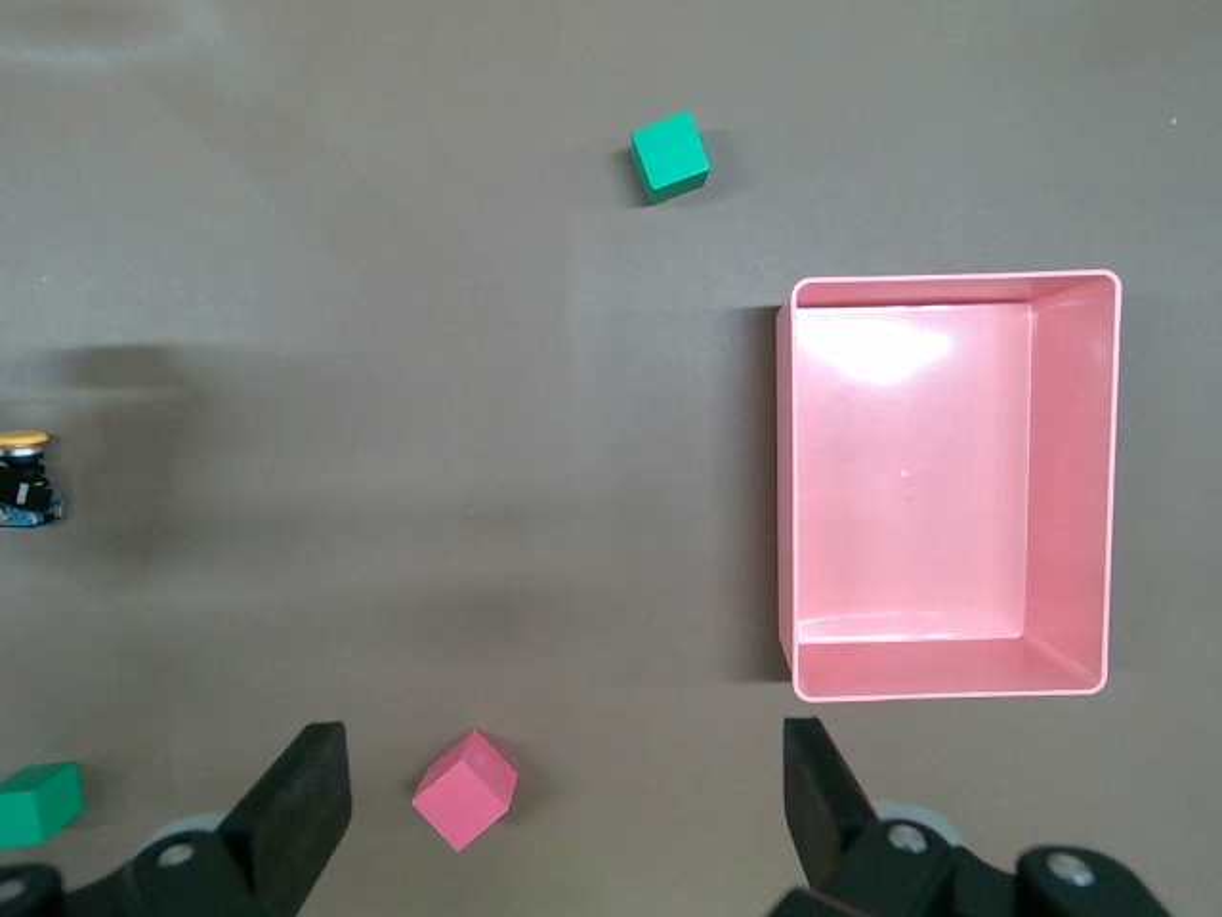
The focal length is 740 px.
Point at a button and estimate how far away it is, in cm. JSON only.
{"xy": [23, 478], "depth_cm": 62.9}
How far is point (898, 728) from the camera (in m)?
0.67
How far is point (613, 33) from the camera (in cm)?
61.5
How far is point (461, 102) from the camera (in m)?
0.62
